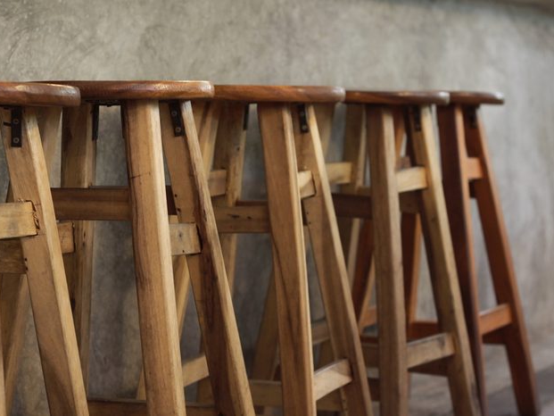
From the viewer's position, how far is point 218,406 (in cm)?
294

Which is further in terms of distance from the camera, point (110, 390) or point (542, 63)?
point (542, 63)

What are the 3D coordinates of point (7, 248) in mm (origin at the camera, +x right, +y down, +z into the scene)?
(-405, 61, 2441)

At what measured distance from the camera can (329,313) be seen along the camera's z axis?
3393 millimetres

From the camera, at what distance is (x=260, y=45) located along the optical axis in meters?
4.03

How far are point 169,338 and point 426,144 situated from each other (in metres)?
1.41

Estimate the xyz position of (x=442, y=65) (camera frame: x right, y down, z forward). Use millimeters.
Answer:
(531, -455, 5201)

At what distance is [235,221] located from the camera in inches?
130

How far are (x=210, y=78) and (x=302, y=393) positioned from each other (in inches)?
37.8

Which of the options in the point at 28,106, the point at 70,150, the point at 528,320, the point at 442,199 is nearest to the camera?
the point at 28,106

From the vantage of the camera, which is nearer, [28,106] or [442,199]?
[28,106]

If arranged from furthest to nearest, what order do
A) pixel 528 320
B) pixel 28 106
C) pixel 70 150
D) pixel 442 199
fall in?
pixel 528 320 → pixel 442 199 → pixel 70 150 → pixel 28 106

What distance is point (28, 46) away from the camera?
3.14 m

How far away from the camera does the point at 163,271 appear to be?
258cm

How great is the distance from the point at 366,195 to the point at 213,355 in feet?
4.20

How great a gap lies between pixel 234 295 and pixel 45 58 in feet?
3.42

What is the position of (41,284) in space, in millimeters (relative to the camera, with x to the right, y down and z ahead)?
(-347, 112, 2392)

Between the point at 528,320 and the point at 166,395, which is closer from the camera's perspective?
the point at 166,395

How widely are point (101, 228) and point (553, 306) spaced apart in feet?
10.2

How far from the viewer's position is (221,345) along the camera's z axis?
2860mm

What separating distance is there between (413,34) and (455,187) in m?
0.90

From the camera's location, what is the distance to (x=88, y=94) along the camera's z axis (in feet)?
8.25

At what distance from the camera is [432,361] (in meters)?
3.92
